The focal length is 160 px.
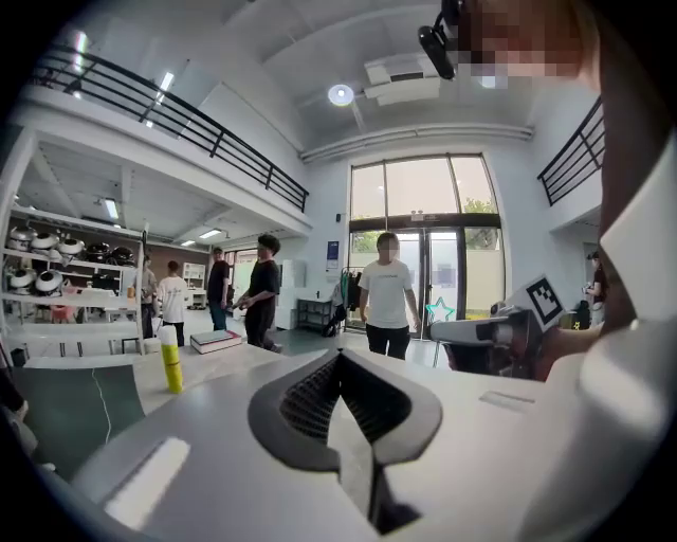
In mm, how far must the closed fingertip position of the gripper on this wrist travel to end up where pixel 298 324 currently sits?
4014

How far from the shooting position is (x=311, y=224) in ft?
13.43

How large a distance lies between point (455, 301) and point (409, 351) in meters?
1.46

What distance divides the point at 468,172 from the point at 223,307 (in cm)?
578.6

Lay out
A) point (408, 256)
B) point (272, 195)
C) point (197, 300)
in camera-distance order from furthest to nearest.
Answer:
point (197, 300)
point (408, 256)
point (272, 195)

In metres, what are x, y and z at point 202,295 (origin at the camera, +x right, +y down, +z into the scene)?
(-5.469, 1.066, 5.324)

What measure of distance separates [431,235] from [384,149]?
8.246 feet

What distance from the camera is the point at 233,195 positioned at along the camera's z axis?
2218 mm

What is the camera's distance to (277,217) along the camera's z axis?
3.17 metres

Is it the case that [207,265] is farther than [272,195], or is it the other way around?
[207,265]

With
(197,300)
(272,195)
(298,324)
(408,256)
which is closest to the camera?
(272,195)

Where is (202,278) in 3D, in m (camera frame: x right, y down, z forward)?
(-5.546, 0.381, 5.439)

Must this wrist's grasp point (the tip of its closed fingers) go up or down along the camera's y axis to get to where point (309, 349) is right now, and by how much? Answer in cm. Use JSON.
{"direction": "down", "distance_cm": 134.7}

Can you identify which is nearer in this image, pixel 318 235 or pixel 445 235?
pixel 445 235

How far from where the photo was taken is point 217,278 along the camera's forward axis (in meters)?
2.15

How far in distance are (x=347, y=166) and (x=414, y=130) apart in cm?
193.0

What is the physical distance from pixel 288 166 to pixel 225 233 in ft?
7.99

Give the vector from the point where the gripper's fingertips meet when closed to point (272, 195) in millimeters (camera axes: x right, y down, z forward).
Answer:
(-1305, -1551, 2798)

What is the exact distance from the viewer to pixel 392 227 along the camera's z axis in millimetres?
3515

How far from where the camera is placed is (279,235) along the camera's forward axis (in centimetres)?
452.4

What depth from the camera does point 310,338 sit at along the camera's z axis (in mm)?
3184

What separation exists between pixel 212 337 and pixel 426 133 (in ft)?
16.49

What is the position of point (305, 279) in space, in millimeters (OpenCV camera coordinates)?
(-827, 267, 4079)

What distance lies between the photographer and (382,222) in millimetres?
3619

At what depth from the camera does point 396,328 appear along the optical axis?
1.44m

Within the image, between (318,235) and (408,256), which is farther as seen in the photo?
(318,235)

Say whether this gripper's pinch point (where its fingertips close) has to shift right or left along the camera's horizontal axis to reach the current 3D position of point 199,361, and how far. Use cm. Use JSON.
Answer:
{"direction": "left", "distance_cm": 67.6}
